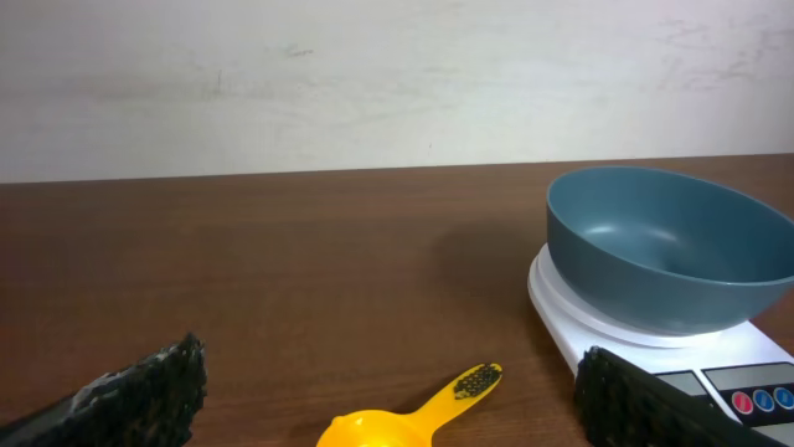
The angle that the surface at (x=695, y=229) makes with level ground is 71 deg.
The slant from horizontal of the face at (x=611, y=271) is 79 deg.
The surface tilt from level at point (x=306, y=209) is 0 deg.
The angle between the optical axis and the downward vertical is 59 deg.
